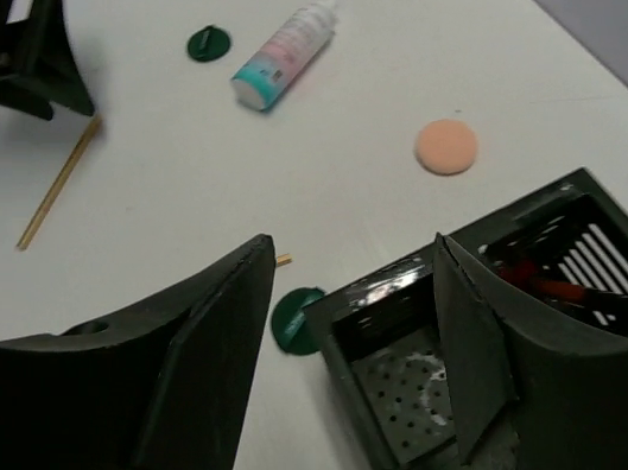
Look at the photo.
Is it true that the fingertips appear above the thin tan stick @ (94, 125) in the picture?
No.
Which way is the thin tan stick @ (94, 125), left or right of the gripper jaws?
Left.
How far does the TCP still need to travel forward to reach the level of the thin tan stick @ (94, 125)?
27.7 cm.
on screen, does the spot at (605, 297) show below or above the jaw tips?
Below.
